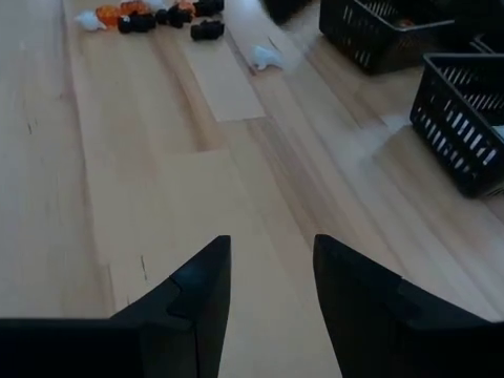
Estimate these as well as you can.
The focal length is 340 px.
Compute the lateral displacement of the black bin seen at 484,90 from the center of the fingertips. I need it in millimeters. right: 202 millimeters
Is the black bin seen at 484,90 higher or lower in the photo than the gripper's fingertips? higher
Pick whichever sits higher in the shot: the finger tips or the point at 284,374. the finger tips
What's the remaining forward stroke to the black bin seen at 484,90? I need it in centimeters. about 21.0 centimeters
